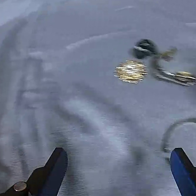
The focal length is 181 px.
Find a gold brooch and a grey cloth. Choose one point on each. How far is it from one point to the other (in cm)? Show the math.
Gold brooch: at (131, 71), depth ≈ 23.8 cm
Grey cloth: at (89, 79), depth ≈ 24.5 cm
Offset across the image ≈ 5.8 cm
Depth offset = 24.5 − 23.8 = 0.7 cm
Total distance = √(offset across the image² + depth offset²) = √(5.8² + 0.7²) = 5.8 cm
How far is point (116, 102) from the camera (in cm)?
21.4
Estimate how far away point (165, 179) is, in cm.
15.7
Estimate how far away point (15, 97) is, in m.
0.232
